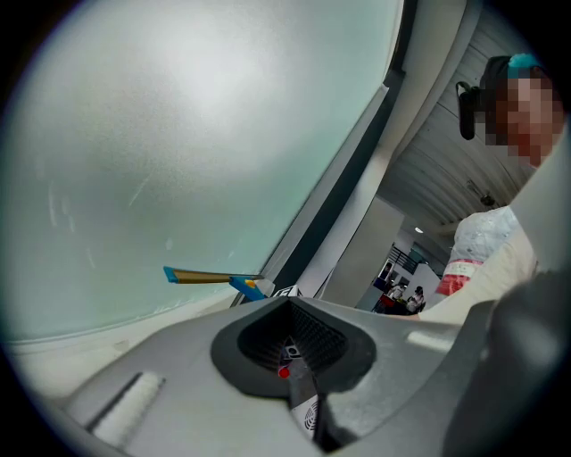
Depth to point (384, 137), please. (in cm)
119.5
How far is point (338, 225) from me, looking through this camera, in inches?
51.8
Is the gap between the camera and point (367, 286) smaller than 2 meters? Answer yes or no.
yes
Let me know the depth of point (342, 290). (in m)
1.238
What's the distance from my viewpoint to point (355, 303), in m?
1.179
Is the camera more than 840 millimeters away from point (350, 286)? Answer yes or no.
yes
